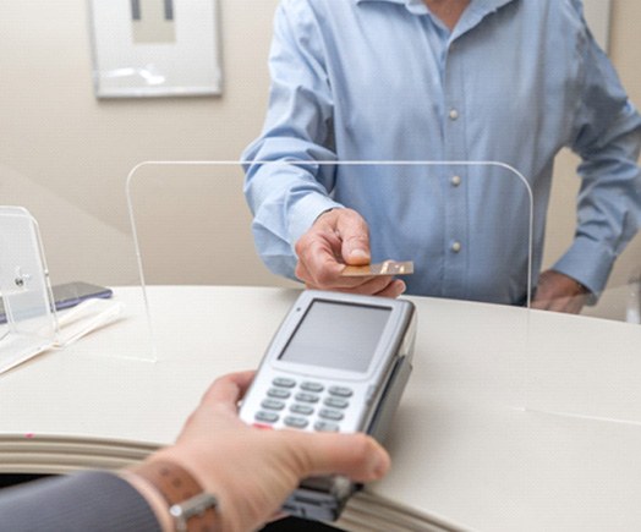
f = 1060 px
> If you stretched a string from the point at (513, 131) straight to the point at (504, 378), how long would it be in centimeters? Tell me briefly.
41.0cm or so.
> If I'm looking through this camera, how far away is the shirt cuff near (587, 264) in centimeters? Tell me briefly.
Looks like 133.8cm.
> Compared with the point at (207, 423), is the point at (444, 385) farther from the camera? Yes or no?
yes
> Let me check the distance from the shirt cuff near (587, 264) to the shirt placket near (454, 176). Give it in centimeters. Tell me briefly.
Best guess: 24.9cm.
